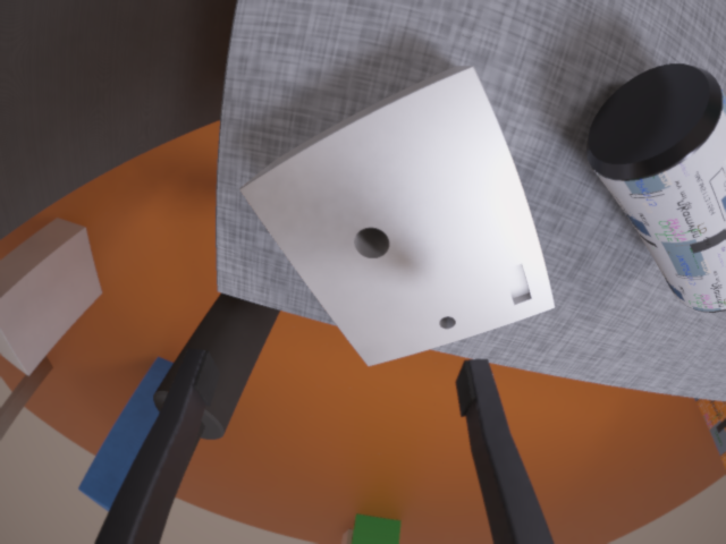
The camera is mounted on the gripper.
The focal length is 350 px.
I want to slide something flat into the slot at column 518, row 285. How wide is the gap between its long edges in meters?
0.01 m
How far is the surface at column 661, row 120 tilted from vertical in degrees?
0°
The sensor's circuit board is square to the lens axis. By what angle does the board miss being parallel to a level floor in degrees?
35°
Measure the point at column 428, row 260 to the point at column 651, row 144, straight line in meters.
0.10 m
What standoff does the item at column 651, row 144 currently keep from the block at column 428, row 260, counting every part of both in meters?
0.04 m
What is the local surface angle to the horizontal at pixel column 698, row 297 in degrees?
52°
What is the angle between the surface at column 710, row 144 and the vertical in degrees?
88°
